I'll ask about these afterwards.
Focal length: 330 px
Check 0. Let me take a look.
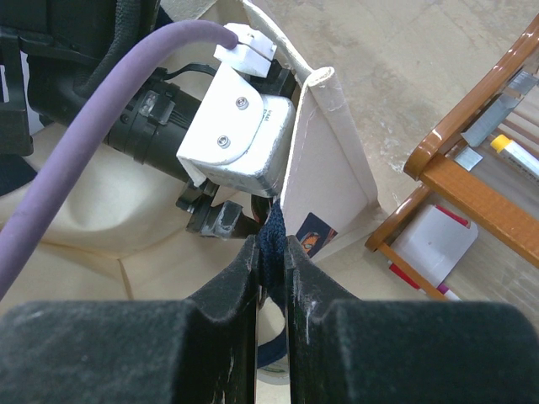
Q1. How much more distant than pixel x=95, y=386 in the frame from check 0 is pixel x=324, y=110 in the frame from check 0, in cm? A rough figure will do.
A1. 13

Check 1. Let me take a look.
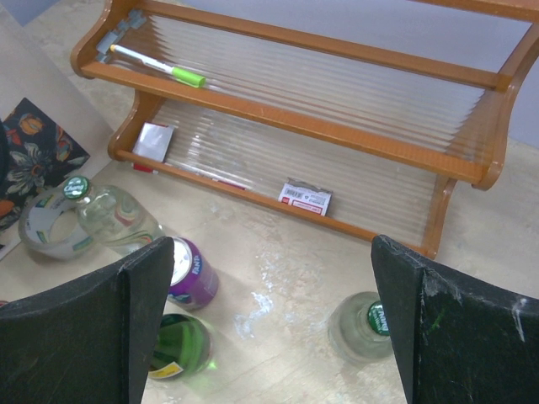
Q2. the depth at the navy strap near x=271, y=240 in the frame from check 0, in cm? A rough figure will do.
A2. 14

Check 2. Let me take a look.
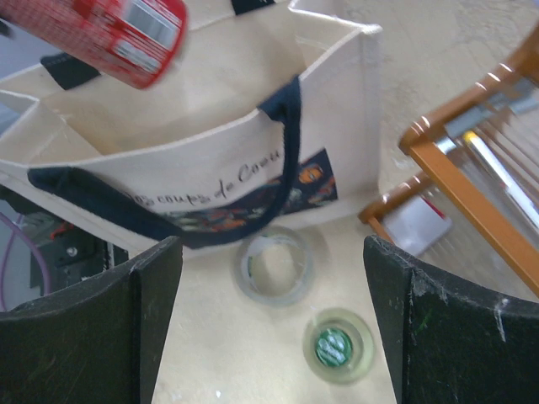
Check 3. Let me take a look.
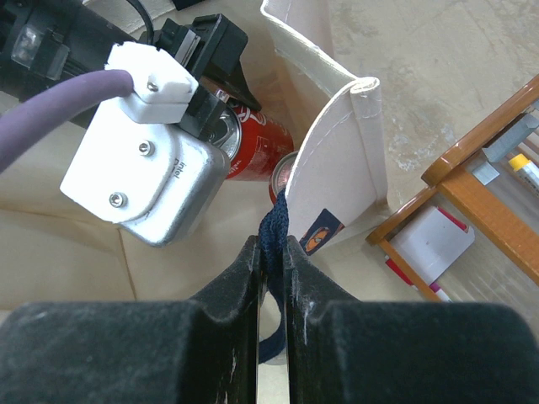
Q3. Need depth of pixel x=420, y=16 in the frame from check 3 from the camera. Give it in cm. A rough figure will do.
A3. 42

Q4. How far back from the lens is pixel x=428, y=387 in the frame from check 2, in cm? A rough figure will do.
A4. 9

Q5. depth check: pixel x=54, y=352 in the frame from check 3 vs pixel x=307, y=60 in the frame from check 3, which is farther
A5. pixel x=307, y=60 in the frame from check 3

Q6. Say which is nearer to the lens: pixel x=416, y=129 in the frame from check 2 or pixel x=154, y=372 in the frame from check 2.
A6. pixel x=154, y=372 in the frame from check 2

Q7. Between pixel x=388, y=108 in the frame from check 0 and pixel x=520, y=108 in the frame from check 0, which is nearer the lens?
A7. pixel x=520, y=108 in the frame from check 0

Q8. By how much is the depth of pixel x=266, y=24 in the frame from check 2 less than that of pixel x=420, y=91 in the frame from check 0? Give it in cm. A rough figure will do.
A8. 8

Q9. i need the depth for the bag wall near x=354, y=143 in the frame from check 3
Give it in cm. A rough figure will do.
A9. 18

